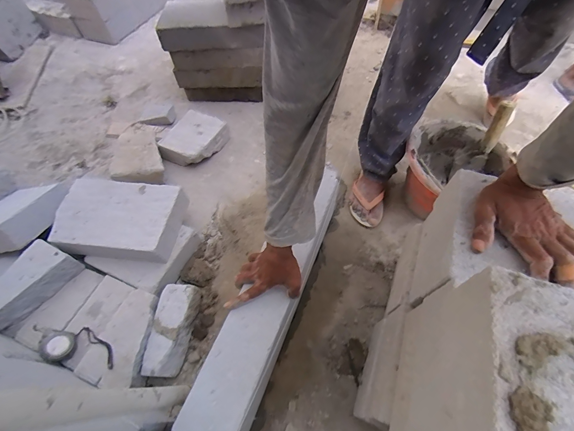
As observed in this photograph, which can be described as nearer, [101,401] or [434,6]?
[101,401]

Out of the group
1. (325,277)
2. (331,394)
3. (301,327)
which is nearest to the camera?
(331,394)

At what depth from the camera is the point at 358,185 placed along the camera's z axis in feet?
2.95

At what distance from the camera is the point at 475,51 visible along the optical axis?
0.51 meters

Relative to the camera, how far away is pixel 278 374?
2.174 feet

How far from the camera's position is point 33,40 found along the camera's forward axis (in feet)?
5.20

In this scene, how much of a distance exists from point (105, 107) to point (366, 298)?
134.0cm

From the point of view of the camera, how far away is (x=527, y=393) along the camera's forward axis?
195mm

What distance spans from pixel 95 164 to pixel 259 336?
963 millimetres

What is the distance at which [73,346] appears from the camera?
64.0 centimetres

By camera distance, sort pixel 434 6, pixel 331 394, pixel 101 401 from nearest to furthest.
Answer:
1. pixel 101 401
2. pixel 434 6
3. pixel 331 394

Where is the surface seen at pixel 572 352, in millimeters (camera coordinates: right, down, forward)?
(225, 107, 217)

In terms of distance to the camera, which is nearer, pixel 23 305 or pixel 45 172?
pixel 23 305

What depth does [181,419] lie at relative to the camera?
44.7cm

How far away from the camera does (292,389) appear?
64.4 centimetres

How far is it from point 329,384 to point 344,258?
32.4 cm

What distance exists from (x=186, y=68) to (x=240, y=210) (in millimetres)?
625

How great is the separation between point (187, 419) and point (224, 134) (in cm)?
88.6

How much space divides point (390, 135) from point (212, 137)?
608 millimetres

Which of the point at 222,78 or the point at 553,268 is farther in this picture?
the point at 222,78

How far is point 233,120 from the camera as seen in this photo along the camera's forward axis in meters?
1.16

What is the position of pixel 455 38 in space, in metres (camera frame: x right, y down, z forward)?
(0.274, -0.287, 0.456)

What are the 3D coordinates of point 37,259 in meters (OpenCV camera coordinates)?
(-0.612, 0.108, 0.694)
